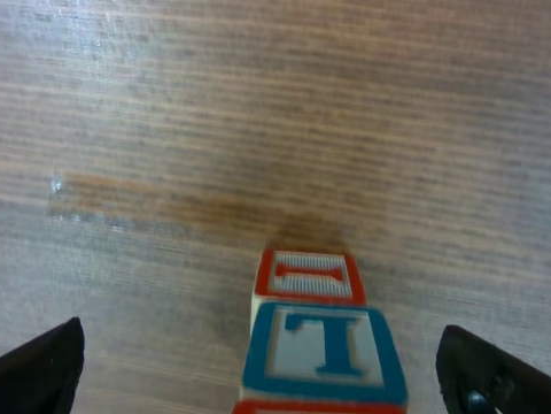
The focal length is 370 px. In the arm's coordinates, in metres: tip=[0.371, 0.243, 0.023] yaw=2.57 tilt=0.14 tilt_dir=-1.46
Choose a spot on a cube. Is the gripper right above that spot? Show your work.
Cube: at (321, 357)
Spot straight below the gripper: (269, 276)
Error right in the image: about 0.014 m
Error up in the image: about 0.009 m (measured parallel to the ground, though from here the point appears below the landing spot)
Image right, in the arm's axes = (cos(yaw), sin(yaw)) = (cos(2.57), sin(2.57)) = (-0.841, 0.541)
Image up, in the arm's axes = (-sin(yaw), cos(yaw)) = (-0.541, -0.841)
Move = error right * image right + error up * image up = 0.014 * (-0.841, 0.541) + 0.009 * (-0.541, -0.841) = (-0.017, 0.000) m
Target = tip + move = (0.371, 0.243) + (-0.017, 0.000) = (0.354, 0.243) m
Distance to move = sqrt((-0.017)^2 + 0.000^2) = 0.017 m
Lined up (within 0.02 m)? 0.017 < 0.02, so yes
